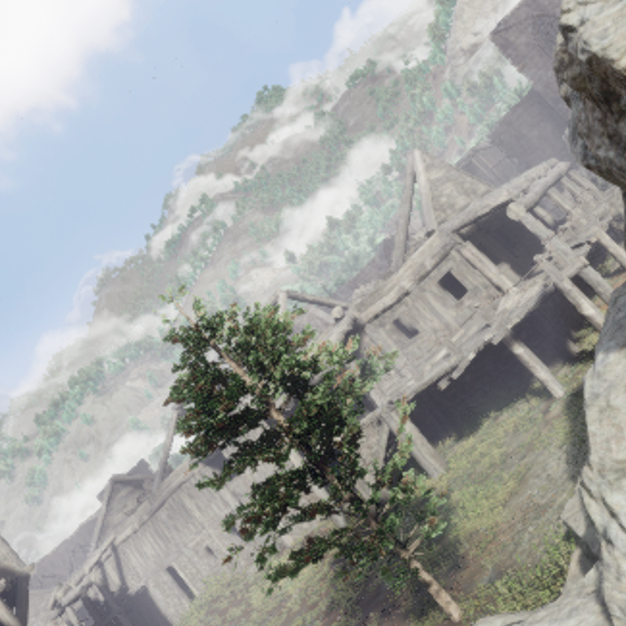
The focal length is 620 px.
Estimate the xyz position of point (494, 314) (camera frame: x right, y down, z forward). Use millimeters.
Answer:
(5635, 19, 19220)

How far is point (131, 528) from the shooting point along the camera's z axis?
3363cm

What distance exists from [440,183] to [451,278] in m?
3.57

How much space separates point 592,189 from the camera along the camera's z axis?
2641cm

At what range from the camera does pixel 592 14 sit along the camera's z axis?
4832mm

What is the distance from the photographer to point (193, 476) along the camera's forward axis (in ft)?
97.6

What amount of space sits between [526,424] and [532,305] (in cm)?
334

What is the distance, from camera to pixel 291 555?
39.7 ft

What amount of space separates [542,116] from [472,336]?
1166 inches

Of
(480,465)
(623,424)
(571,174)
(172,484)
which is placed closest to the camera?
(623,424)

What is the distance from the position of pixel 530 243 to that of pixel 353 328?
741 centimetres

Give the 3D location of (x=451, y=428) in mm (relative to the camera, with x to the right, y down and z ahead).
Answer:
(4791, 3940, 21514)

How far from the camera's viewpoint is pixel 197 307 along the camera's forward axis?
12.6 metres

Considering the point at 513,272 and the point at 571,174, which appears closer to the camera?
the point at 513,272

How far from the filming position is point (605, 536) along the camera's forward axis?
6409 millimetres

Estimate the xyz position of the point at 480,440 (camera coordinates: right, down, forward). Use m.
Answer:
(5.19, 3.89, 19.32)

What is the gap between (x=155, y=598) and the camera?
113 ft

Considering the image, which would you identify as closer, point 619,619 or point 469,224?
point 619,619

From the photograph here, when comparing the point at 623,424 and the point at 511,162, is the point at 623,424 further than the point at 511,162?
No

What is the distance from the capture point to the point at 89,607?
34143mm

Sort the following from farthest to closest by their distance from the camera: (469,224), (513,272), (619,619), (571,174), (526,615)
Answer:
(571,174) → (513,272) → (469,224) → (526,615) → (619,619)

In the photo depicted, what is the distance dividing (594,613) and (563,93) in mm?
6266

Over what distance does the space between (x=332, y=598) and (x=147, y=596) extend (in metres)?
20.5
